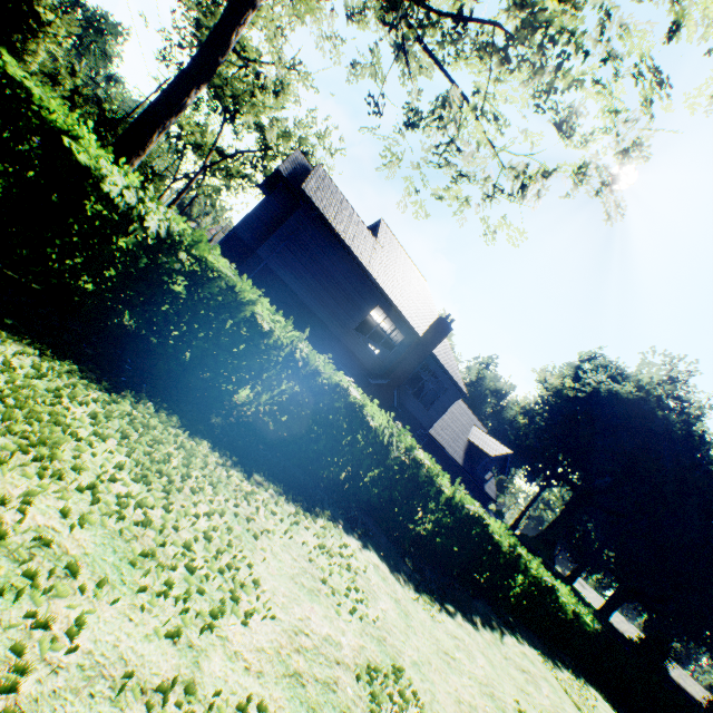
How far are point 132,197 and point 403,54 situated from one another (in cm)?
643

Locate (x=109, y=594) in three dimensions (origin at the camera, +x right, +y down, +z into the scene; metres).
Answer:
(-1.88, 1.81, 2.71)

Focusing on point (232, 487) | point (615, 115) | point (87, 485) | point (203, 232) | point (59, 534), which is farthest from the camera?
point (615, 115)

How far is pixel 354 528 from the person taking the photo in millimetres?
8000

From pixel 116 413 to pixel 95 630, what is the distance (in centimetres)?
286

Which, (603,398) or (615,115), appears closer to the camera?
(615,115)

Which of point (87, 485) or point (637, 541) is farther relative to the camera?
point (637, 541)

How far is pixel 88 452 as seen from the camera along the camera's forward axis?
3.73 metres

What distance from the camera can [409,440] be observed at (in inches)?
394

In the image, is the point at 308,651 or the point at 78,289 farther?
the point at 78,289

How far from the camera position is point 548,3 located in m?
5.06

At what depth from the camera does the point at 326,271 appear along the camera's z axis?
1767 centimetres

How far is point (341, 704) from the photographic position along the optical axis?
358 centimetres

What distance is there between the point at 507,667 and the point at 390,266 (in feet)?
59.0

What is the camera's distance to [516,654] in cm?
1079

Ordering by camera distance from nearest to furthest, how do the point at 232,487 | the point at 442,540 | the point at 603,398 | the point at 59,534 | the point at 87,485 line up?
the point at 59,534, the point at 87,485, the point at 232,487, the point at 442,540, the point at 603,398

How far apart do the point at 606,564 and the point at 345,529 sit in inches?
2513

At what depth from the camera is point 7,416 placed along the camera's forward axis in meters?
3.26

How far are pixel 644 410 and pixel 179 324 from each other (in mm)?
49848

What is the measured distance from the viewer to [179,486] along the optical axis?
439 centimetres

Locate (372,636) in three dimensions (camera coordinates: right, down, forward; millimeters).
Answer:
(230, 3985, 5070)

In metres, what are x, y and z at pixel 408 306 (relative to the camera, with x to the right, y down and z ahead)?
(3.04, -2.91, 20.91)

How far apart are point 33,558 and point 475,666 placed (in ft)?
29.0
